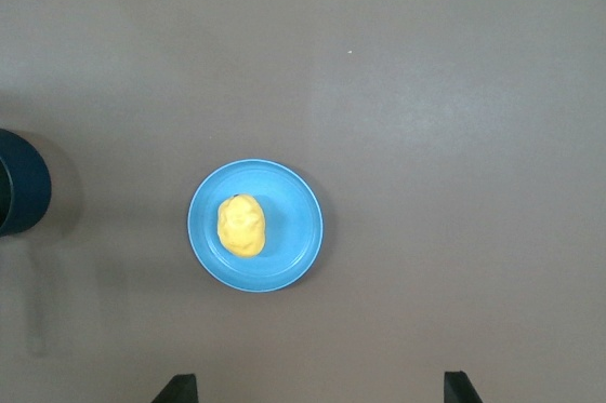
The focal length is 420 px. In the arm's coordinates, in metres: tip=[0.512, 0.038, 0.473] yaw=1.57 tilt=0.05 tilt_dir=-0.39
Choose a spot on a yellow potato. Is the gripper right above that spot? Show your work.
Yellow potato: at (241, 215)
Where the gripper would land: (344, 215)
Offset right in the image: about -0.140 m
Offset up in the image: about 0.010 m
Image right, in the arm's axes = (cos(yaw), sin(yaw)) = (cos(1.57), sin(1.57)) = (0.001, 1.000)
Image up, in the arm's axes = (-sin(yaw), cos(yaw)) = (-1.000, 0.001)
Move = offset right * image right + offset up * image up = -0.140 * (0.001, 1.000) + 0.010 * (-1.000, 0.001) = (-0.010, -0.140) m
Target = tip + move = (0.512, 0.038) + (-0.010, -0.140) = (0.502, -0.102) m
Length of the move = sqrt((-0.010)^2 + (-0.140)^2) = 0.140 m
Lined up (within 0.02 m)? 0.140 >= 0.02, so no
